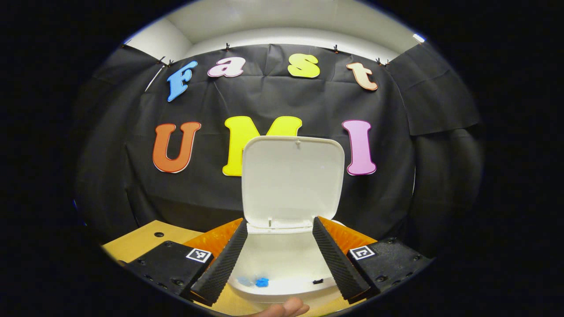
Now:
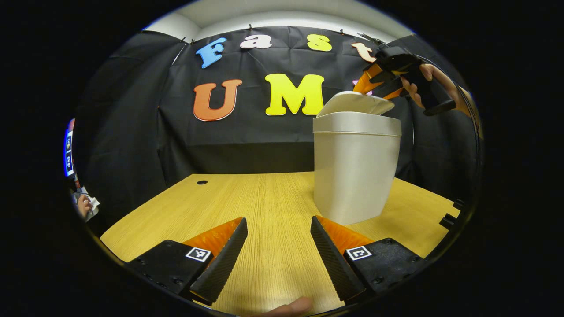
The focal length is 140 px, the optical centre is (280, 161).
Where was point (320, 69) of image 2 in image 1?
[298, 107]
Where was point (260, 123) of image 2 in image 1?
[216, 184]
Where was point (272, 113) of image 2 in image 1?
[229, 173]
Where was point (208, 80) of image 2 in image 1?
[169, 118]
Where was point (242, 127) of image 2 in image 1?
[195, 185]
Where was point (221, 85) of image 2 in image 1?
[180, 128]
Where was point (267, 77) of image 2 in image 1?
[227, 122]
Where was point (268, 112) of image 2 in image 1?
[225, 170]
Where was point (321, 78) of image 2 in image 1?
[298, 121]
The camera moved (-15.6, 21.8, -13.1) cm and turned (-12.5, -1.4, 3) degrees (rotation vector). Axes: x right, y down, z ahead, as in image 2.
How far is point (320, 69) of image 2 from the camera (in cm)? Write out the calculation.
Match in image 1: (298, 107)
Lens distortion: too large to triangulate
Estimated depth: about 65.5 cm
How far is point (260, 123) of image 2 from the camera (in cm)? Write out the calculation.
Match in image 1: (216, 184)
Lens distortion: too large to triangulate
Estimated depth: about 67.8 cm
